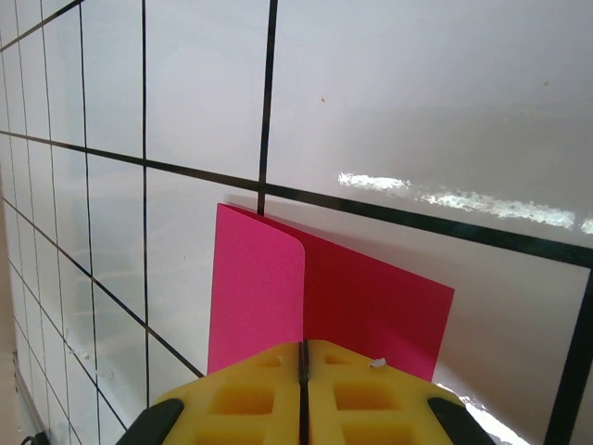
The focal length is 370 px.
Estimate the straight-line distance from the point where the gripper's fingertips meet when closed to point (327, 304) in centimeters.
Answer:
2.4

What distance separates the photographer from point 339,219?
0.365 feet

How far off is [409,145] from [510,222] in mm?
30

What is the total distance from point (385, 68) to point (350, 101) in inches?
0.52

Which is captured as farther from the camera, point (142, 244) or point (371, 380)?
point (142, 244)

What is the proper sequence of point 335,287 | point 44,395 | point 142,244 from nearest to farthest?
point 335,287 < point 142,244 < point 44,395

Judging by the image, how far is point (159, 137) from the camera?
0.185 meters

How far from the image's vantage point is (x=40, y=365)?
48.6 cm

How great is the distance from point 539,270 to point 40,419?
0.677 meters

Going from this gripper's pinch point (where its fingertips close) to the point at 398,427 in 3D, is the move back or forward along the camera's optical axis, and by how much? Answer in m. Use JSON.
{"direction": "back", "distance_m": 0.036}

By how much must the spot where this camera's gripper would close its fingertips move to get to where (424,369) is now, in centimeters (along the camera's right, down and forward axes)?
(3.2, 0.3, 0.3)

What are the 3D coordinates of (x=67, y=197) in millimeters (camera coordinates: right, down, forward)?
(-198, -25, 314)

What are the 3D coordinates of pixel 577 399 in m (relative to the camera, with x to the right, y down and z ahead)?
(0.057, 0.035, 0.074)

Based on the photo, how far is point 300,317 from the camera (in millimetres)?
122

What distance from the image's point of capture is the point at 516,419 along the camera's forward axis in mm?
82

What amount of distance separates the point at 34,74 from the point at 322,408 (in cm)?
42.2

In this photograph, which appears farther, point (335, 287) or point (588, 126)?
point (335, 287)

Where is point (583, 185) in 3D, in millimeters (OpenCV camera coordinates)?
(55, -8, 69)

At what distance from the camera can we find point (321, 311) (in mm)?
115

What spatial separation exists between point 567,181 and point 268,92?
92 millimetres

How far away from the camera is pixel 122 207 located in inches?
9.01

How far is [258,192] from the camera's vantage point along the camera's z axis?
136mm

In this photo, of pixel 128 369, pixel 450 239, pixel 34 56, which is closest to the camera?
pixel 450 239

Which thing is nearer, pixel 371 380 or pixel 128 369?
pixel 371 380

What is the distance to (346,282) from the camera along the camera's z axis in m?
0.109

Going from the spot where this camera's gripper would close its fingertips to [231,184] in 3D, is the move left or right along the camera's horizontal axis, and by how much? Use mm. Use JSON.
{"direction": "left", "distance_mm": 28}
